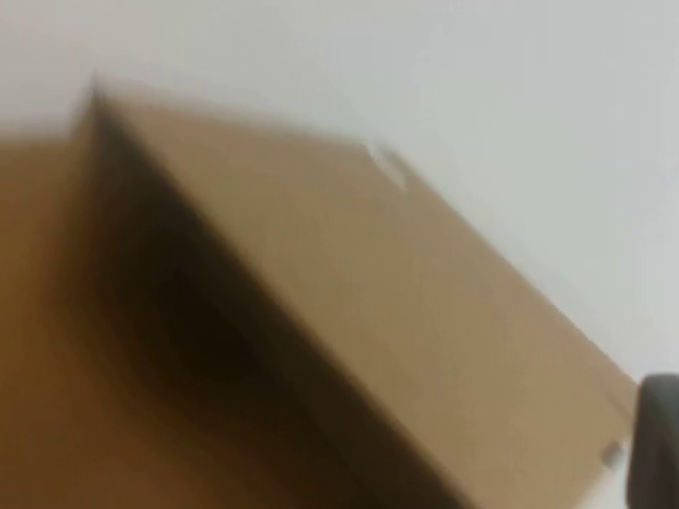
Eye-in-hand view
### Depth comparison between the spot at [154, 148] and the spot at [478, 280]: which is farther?
spot at [478, 280]

### which one closer to camera, the box at pixel [387, 304] or the spot at [628, 365]?
box at pixel [387, 304]

### Could you check which is nearer to the camera, the spot at [676, 25] or the spot at [362, 283]?
spot at [362, 283]

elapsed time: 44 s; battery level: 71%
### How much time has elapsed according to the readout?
The elapsed time is 44 seconds.

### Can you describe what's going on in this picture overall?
A blurry, close-up view shows a tan, cardboard-like object with a flat panel slanting down to the right and a dark hollow beneath it. Behind it is a plain pale background, and a dark rounded shape pokes in at the lower right edge.

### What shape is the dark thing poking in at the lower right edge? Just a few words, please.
Upright with a rounded top

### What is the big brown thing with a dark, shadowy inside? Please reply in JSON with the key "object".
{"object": "cardboard box"}

### Can you estimate how far the spot at [676, 25] is from the box at pixel [387, 304], in centimetres? Roughly is fine.
24

